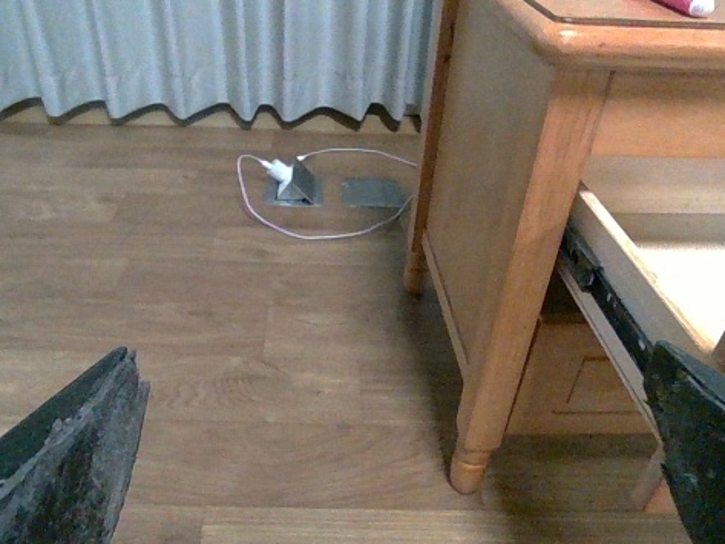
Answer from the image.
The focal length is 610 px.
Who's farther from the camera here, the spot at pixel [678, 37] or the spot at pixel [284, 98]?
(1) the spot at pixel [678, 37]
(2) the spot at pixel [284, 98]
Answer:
(2)
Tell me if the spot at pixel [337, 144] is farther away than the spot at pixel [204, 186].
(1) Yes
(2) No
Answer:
(1)
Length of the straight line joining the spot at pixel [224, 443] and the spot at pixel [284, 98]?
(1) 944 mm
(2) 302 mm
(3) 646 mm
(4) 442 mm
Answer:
(1)
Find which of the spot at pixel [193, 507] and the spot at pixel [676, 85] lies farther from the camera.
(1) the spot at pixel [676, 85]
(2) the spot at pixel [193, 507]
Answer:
(2)
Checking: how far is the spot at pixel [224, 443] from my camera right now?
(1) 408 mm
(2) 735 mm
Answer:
(2)
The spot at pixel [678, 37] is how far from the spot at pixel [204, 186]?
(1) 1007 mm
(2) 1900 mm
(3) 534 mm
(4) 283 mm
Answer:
(1)
